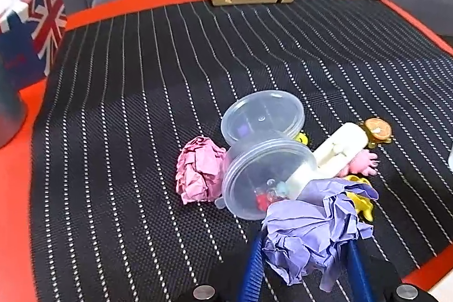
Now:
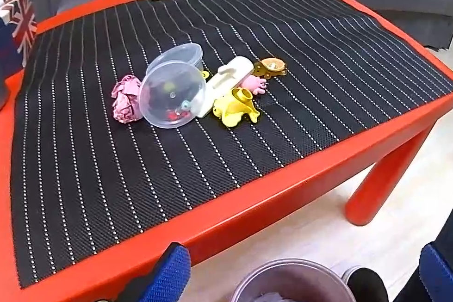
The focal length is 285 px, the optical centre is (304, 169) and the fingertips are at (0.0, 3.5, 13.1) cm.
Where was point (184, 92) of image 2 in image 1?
[278, 171]
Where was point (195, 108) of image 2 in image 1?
[293, 192]
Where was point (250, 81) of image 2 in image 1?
[361, 159]
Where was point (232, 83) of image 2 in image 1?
[341, 163]
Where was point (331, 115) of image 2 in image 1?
[440, 203]
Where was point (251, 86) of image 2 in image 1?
[362, 166]
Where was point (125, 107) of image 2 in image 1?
[200, 193]
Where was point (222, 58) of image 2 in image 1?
[316, 113]
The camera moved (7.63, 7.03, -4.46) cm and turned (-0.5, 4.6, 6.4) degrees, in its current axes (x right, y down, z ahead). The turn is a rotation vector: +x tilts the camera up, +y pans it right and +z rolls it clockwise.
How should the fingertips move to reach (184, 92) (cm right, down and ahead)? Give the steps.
Same point in image 1: (278, 171)
Lens distortion: too large to triangulate
Depth by eye ≈ 21.8 cm
Right of the camera ≈ -10.1 cm
Down from the camera ≈ -6.4 cm
Offset = (right, down, depth) − fingertips = (-10.1, -6.4, 21.8) − (0.0, 3.5, 13.1) = (-10.1, -9.9, 8.7) cm
Is that point where the fingertips would close? no
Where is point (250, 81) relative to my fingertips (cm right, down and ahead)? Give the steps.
Same point in image 1: (361, 159)
Lens distortion: small
With the camera's turn undone = (361, 159) rotated by (0.5, -4.6, -6.4) degrees = (336, 152)
Shift in x = 336 − 250 = 86 px
Pixels from centre = 336 − 304 = 32 px
Depth = (focal length × move right − pixels from centre × move ahead) ÷ shift = (285 × 7.63 − 32 × (-4.46)) ÷ 86 = (2174.55 − (-142.72)) ÷ 86 = 2317.27 ÷ 86 = 26.9 cm
Right of the camera ≈ -5.3 cm
Down from the camera ≈ -8.7 cm
Offset = (right, down, depth) − fingertips = (-5.3, -8.7, 26.9) − (0.0, 3.5, 13.1) = (-5.3, -12.2, 13.8) cm
Is that point where the fingertips would close? no
